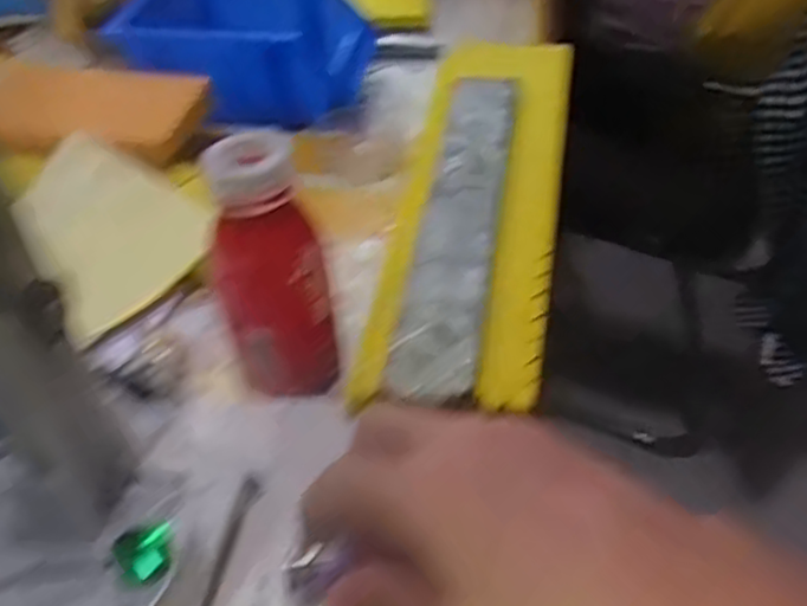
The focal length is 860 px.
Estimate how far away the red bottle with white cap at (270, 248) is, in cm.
42.1
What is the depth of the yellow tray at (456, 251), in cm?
49.6
